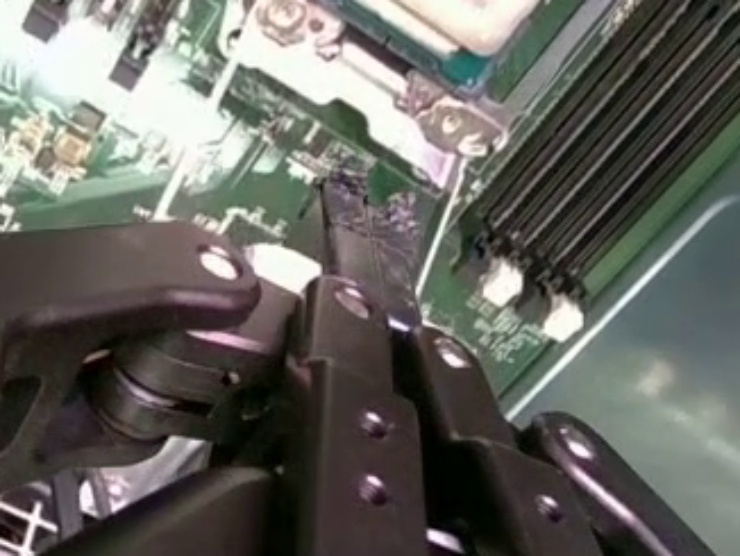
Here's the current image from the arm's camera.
Based on this photo, what's the distance between point (309, 312) and point (598, 7) in centimeters?
Answer:
13.0 cm
What distance separates point (200, 330) from the point at (364, 66) in centimeters?
Answer:
11.5 cm
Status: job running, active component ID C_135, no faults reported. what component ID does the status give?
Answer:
The active component ID is C_135.
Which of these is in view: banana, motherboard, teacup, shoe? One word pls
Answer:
Motherboard
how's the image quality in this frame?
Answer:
Soft, with blown-out highlights
distance camera the point at (364, 66)
I need it in centimeters.
Answer:
20.7 cm
Between point (253, 550) and point (614, 62), how far is it in centimeters?
Answer:
17.2 cm
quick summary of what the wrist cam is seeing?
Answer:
A black robotic gripper with worn fingertips is held over a green circuit board with a metal-framed socket and a row of dark slots.
